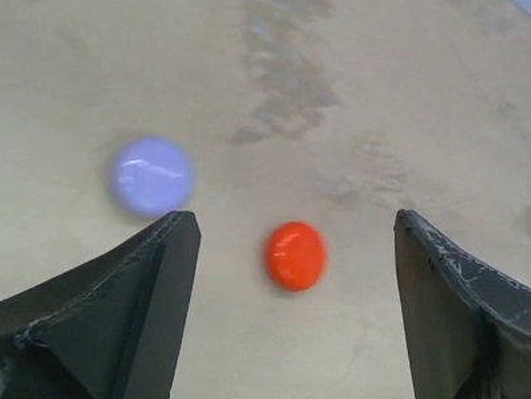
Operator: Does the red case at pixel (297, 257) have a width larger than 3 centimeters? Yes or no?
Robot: Yes.
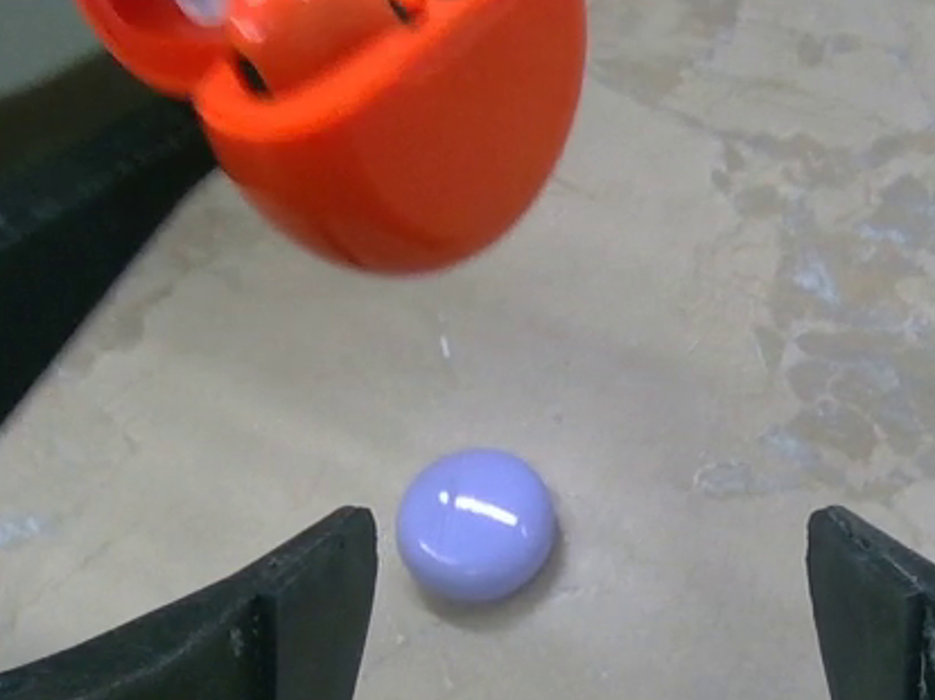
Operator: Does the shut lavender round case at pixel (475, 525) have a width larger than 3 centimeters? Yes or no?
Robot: Yes.
